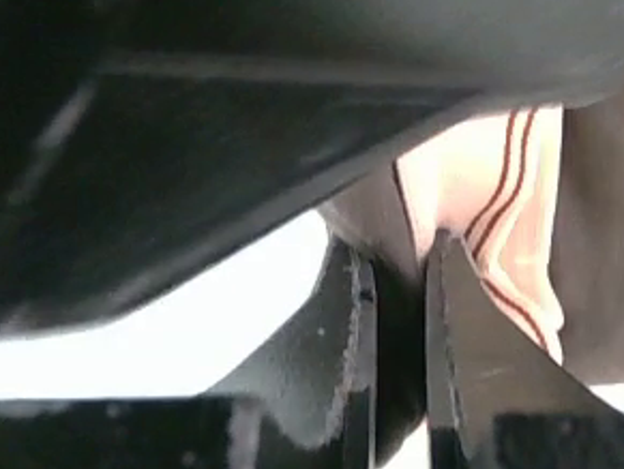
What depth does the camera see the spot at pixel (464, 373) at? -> 80 millimetres from the camera.
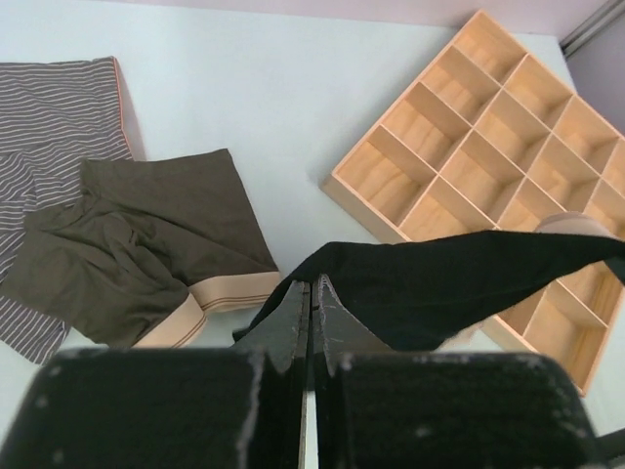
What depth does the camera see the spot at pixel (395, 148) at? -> 538 millimetres from the camera.
